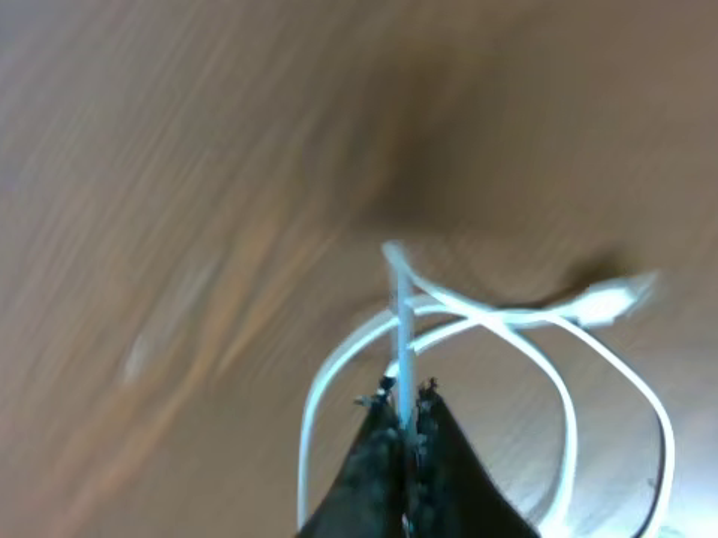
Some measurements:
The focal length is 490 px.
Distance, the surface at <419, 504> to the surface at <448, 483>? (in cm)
0.5 centimeters
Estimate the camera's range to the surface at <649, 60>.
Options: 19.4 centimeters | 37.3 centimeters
19.4 centimeters
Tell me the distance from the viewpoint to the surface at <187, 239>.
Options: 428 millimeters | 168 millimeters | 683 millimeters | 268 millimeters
268 millimeters
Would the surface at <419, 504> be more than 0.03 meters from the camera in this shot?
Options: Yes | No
Yes
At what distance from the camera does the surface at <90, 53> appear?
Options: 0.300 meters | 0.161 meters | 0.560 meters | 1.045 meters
0.300 meters
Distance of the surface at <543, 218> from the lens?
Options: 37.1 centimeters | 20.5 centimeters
20.5 centimeters
